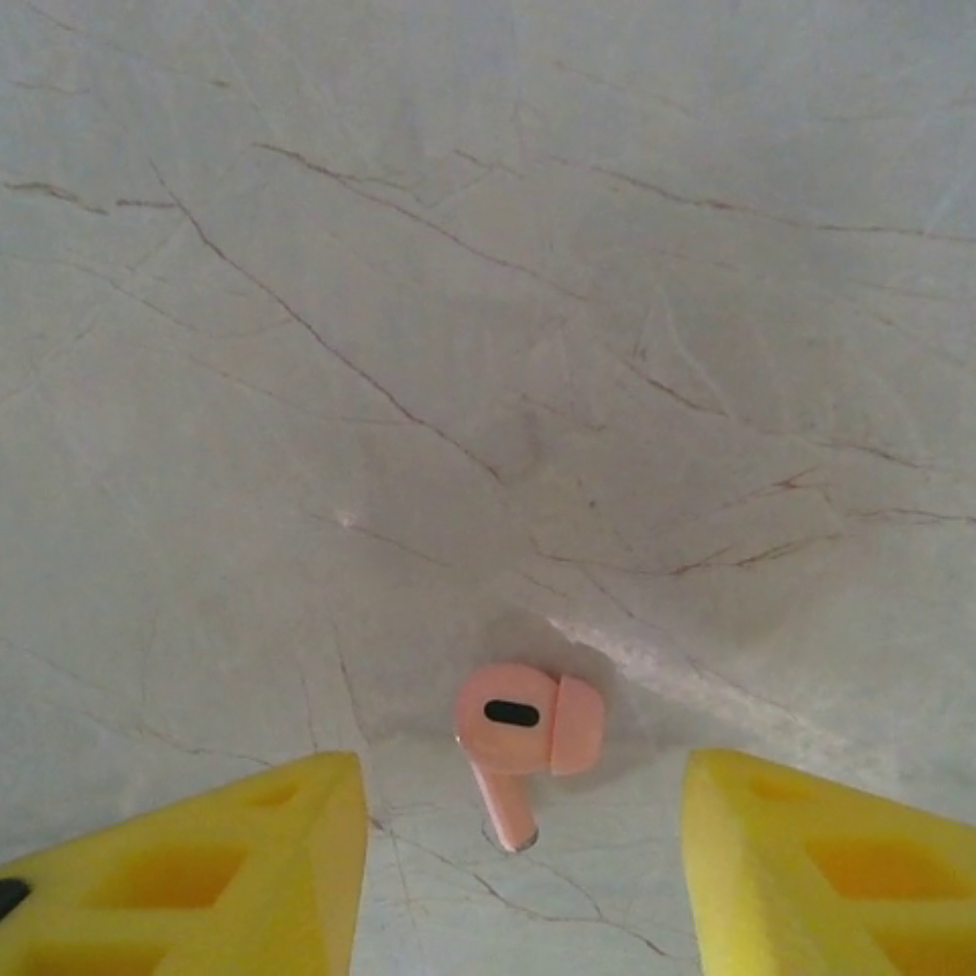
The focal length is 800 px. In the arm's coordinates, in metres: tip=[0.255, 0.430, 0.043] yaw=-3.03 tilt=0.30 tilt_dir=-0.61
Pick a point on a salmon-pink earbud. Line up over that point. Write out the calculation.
Salmon-pink earbud: at (517, 728)
Going straight down, the gripper lands at: (548, 714)
Error right in the image ~ -0.003 m
Error up in the image ~ -0.002 m
Image right, in the arm's axes = (cos(yaw), sin(yaw)) = (cos(-3.03), sin(-3.03)) = (-0.994, -0.111)
Image up, in the arm's axes = (-sin(yaw), cos(yaw)) = (0.111, -0.994)
Move = error right * image right + error up * image up = -0.003 * (-0.994, -0.111) + (-0.002) * (0.111, -0.994) = (0.003, 0.002) m
Target = tip + move = (0.255, 0.430) + (0.003, 0.002) = (0.258, 0.432) m
Distance to move = sqrt(0.003**2 + 0.002**2) = 0.004 m
Lined up before moving (within 0.02 m)? 0.004 < 0.02, so yes
